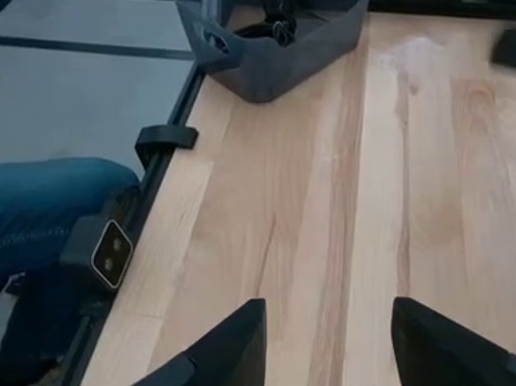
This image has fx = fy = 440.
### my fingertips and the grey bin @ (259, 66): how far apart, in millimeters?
Approximately 376 mm

